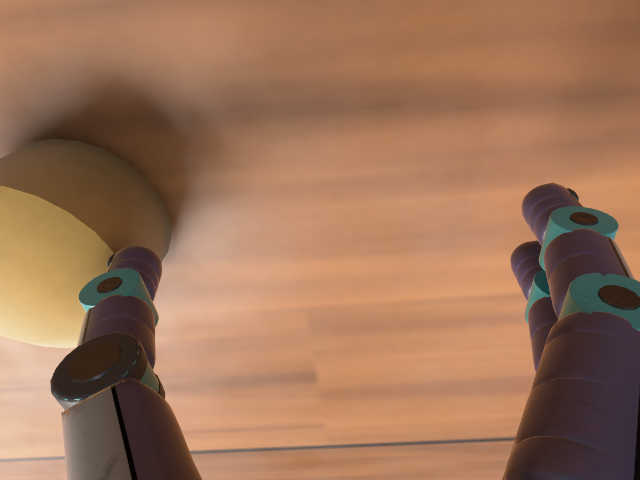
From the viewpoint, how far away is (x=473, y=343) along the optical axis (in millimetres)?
200

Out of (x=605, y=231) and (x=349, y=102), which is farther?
(x=349, y=102)

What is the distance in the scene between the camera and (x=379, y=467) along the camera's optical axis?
0.891 ft

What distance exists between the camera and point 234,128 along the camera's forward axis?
139 millimetres

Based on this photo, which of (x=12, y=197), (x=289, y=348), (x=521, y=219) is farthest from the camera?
(x=289, y=348)

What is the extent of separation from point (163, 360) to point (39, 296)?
0.342 feet

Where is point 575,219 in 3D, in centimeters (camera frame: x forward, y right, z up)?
(8.7, 5.9, 0.5)

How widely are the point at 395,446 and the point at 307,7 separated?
0.260 m

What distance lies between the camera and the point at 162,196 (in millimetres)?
155

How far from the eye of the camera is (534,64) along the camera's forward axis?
126mm

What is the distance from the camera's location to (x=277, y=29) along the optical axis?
12.2 cm

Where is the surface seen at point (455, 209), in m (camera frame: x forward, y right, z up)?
(0.157, 0.056, 0.013)

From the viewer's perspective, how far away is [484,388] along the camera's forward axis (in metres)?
0.221

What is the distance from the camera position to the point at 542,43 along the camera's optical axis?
0.123 m

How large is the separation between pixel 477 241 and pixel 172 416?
0.139 meters

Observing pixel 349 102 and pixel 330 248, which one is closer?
pixel 349 102

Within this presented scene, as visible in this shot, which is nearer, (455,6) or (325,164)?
(455,6)

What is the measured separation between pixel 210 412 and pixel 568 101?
0.806 ft

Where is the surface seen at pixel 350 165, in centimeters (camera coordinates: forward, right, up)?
(14.7, 1.2, 2.9)

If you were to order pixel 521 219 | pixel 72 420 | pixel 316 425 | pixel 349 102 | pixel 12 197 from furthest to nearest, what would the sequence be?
pixel 316 425 > pixel 521 219 > pixel 349 102 > pixel 12 197 > pixel 72 420

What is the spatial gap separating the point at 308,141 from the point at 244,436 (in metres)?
0.206

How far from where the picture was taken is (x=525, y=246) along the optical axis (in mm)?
115

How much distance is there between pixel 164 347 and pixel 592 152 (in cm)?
21.8
